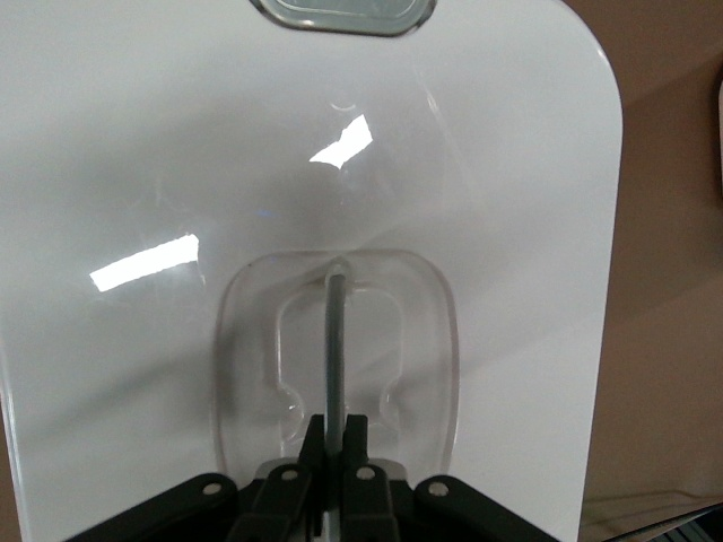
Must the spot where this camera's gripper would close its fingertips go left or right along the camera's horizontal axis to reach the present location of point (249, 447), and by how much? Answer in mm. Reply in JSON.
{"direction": "left", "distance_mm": 36}

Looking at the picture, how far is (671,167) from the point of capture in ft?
1.453

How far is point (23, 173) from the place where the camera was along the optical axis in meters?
0.149

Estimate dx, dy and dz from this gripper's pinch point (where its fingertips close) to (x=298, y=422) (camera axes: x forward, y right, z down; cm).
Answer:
(0.9, -1.6, -0.4)

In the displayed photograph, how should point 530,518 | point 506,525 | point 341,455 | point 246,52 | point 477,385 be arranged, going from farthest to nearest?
point 530,518 → point 477,385 → point 246,52 → point 341,455 → point 506,525

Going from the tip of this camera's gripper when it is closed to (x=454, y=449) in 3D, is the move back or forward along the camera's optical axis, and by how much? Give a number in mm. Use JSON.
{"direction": "forward", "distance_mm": 63}

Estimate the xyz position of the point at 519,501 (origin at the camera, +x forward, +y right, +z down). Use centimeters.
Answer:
(24.7, 8.7, 12.8)

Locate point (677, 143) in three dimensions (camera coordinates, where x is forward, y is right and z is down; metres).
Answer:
(0.434, 0.312, -0.132)

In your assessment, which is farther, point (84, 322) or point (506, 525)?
point (84, 322)

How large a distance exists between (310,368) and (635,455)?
2.114ft

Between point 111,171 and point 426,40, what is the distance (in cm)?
12.7

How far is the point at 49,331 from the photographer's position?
164 mm

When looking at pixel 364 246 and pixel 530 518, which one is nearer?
pixel 364 246

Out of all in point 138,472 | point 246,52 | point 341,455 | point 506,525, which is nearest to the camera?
point 506,525

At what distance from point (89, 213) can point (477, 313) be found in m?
0.169

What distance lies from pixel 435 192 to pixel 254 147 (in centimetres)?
7.7

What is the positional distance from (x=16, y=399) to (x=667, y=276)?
58.7 centimetres

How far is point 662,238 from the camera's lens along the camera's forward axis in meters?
0.476

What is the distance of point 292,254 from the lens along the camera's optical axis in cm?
16.7

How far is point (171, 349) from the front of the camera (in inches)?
6.65

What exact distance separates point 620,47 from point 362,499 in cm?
44.3

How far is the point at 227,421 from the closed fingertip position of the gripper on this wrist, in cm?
4.5

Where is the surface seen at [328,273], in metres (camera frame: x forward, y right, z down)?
(0.166, -0.014, -0.001)

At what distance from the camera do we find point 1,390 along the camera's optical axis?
0.165m

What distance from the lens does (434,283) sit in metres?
0.175

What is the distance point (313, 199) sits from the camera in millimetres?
179
